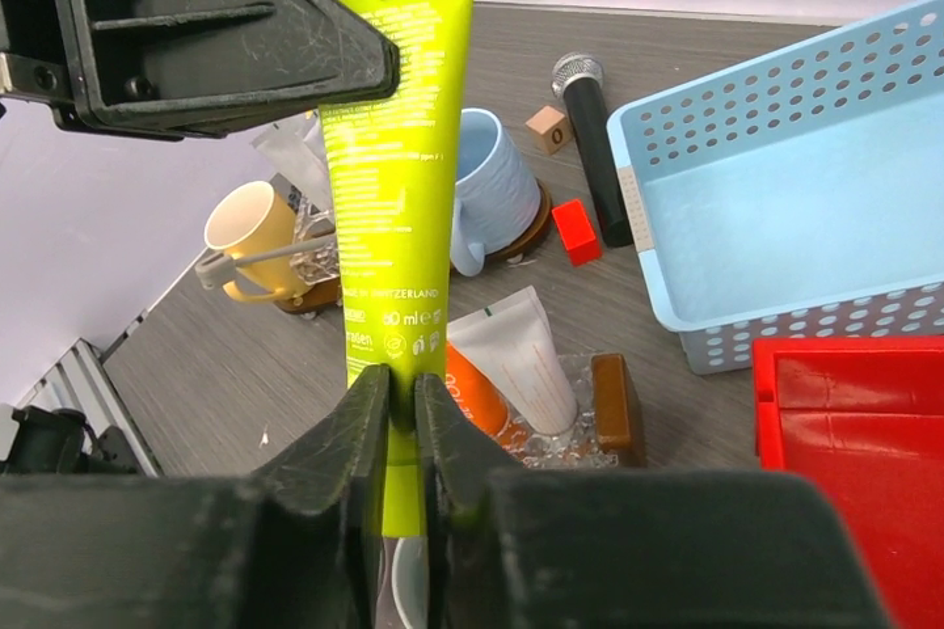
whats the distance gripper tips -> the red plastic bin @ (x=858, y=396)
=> It measures 30.9 cm.
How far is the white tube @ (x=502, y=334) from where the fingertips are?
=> 14.1 cm in a straight line.
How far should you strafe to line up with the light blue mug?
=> Approximately 6.8 cm to the right.
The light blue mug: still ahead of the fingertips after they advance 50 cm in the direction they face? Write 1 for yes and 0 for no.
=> 0
